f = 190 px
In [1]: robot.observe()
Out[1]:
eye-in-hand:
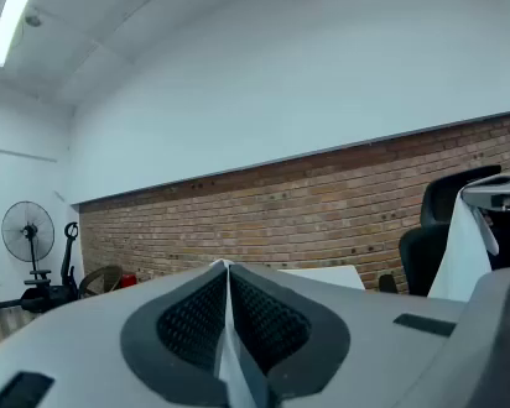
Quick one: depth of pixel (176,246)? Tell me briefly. 155 centimeters, roughly.
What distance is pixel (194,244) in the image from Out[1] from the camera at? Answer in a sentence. It's roughly 149 centimeters from the lens.
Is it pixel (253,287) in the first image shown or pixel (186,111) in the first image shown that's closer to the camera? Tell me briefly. Closer: pixel (253,287) in the first image shown
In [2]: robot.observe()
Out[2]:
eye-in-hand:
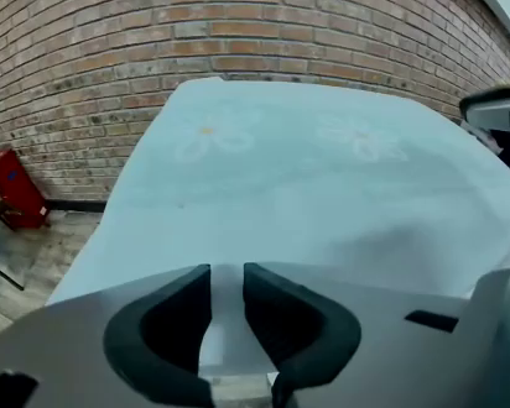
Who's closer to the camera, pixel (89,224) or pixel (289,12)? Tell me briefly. Should be pixel (289,12).
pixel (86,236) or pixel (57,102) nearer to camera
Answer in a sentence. I'd say pixel (57,102).
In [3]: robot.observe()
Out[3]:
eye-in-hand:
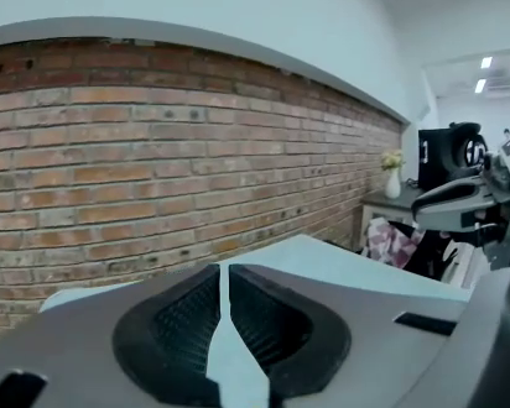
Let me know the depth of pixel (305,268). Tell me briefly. Depth: 51 centimeters.
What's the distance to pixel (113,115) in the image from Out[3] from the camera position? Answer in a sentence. Pixel (113,115) in the image from Out[3] sits about 40 centimeters away.
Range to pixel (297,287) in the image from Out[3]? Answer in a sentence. It's about 9 centimeters away.
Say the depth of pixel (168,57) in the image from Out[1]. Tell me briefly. 137 centimeters from the camera.
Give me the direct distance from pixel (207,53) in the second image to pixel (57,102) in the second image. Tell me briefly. Just about 70 centimeters.
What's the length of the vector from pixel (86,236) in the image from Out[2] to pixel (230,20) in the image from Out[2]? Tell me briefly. Best guess: 127 centimeters.
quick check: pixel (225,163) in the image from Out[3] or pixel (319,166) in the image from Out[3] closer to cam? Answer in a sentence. Pixel (225,163) in the image from Out[3] is closer.
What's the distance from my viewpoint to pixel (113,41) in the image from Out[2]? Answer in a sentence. I'd estimate 37 centimeters.
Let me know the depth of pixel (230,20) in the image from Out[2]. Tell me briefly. Close to 42 centimeters.
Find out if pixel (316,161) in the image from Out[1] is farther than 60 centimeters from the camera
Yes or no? Yes.
